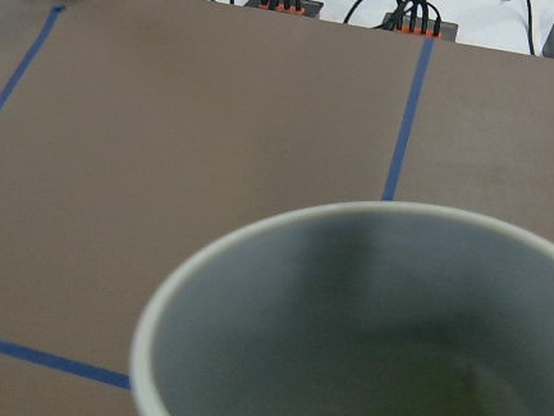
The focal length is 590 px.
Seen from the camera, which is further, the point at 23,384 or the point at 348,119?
the point at 348,119

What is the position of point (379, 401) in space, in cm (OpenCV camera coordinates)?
(2.3, 4.4, 13.5)

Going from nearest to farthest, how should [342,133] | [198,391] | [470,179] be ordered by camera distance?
[198,391] < [470,179] < [342,133]

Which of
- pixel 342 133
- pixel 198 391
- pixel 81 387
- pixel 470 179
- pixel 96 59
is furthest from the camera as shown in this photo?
pixel 96 59

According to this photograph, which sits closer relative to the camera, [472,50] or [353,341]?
[353,341]

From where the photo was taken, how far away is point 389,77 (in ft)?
1.90

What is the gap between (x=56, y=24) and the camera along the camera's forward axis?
65.4cm

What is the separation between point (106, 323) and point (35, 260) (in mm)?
91

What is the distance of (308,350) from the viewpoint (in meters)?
0.13

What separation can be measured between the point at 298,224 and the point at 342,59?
1.659ft

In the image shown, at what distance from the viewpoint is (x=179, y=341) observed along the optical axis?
113 millimetres

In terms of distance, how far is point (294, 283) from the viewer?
122 millimetres

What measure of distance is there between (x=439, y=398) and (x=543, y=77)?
51.5 centimetres

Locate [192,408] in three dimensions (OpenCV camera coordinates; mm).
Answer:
(-16, 39, 117)

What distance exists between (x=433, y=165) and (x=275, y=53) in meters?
0.20

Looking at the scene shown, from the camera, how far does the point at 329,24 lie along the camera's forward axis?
2.024ft

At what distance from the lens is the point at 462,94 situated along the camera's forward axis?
56.1 cm

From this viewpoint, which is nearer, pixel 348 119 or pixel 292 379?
pixel 292 379

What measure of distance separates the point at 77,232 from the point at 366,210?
46.1 cm

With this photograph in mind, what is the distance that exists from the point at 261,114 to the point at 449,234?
47.2 centimetres

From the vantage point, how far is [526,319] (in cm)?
11.4

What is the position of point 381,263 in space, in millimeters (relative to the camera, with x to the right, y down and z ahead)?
(22, 11, 120)

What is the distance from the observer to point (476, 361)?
12.5 cm
